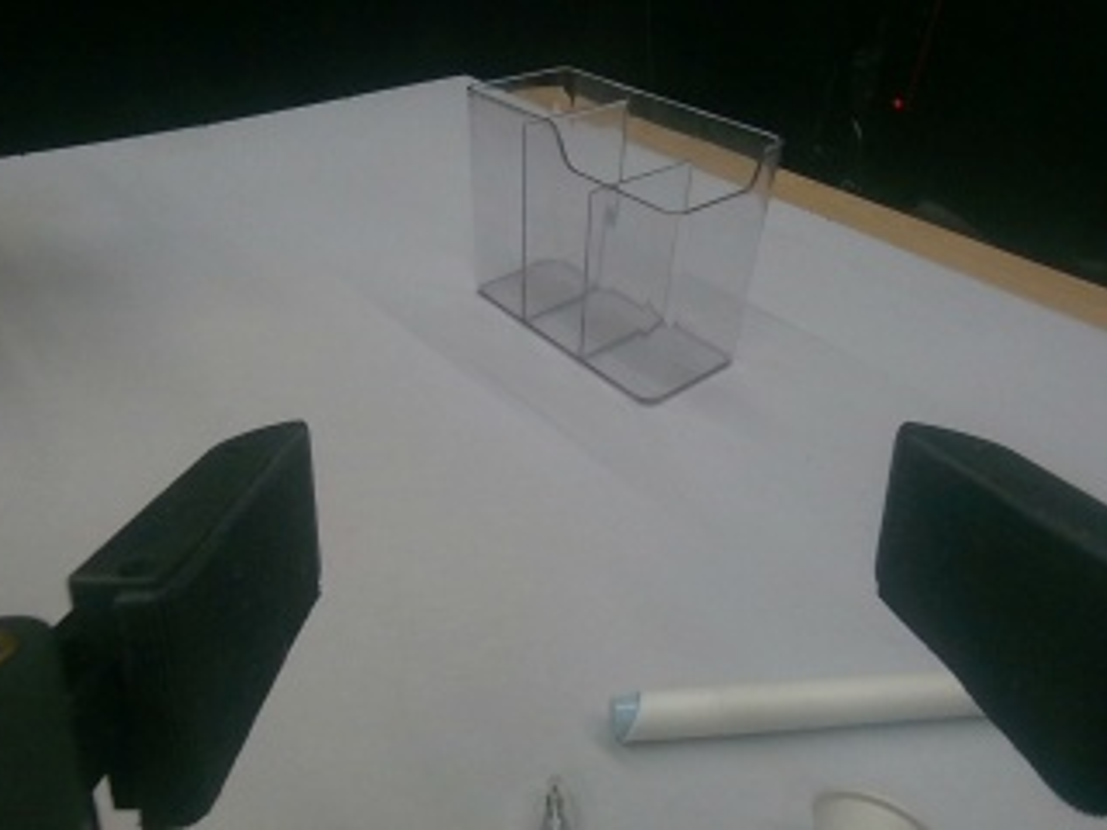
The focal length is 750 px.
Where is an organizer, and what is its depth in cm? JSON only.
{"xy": [620, 223], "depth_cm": 27.8}
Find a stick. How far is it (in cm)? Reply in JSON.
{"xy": [793, 710], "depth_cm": 20.1}
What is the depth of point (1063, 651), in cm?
6.9
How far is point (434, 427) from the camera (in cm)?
30.0
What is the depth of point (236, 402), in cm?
30.9
